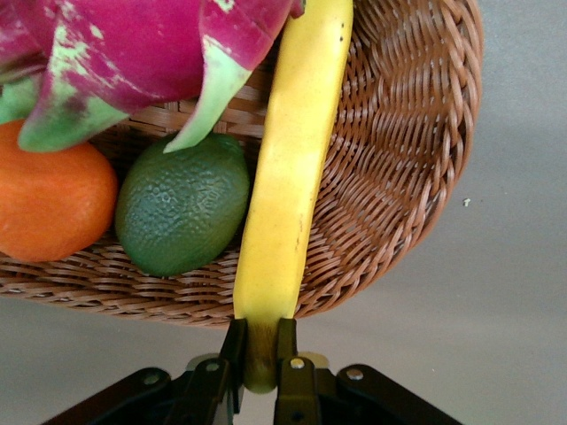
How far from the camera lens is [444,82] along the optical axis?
0.506 ft

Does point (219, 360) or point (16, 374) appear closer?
point (219, 360)

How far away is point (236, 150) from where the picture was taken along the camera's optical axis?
0.581 ft

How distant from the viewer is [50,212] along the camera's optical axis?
15.3cm

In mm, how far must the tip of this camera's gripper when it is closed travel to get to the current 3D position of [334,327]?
126

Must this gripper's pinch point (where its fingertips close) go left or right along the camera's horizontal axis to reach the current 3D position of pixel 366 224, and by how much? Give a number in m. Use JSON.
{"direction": "right", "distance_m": 0.055}

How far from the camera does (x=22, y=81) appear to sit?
15.2 cm

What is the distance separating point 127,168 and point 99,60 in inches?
4.00

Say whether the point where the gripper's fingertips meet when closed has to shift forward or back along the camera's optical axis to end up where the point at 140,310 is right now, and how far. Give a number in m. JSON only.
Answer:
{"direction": "forward", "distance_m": 0.026}

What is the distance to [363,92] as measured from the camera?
0.664ft

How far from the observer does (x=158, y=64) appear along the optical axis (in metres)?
0.118

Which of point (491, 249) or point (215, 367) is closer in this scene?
point (215, 367)

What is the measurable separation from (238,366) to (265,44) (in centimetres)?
12.0

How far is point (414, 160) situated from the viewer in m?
0.174

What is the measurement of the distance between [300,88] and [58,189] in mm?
120

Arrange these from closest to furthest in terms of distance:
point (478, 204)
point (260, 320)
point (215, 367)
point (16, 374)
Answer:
point (215, 367) < point (260, 320) < point (478, 204) < point (16, 374)

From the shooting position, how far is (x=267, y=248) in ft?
0.540

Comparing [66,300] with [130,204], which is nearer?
[130,204]

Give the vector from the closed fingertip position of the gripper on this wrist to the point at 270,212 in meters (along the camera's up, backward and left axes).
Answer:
(0.060, -0.003, -0.004)

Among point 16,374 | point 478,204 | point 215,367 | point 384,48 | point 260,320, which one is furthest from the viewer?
point 16,374

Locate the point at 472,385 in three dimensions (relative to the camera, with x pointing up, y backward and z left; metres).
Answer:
(-0.152, -0.300, -0.165)

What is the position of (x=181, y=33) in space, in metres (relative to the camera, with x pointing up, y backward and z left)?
(0.058, -0.109, 0.034)

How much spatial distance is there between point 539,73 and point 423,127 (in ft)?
0.367

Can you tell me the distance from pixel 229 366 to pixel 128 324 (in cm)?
18.5

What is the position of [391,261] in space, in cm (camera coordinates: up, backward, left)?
(-2.5, -17.9, -5.5)

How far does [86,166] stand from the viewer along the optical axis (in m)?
0.160

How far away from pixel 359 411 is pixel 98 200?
144mm
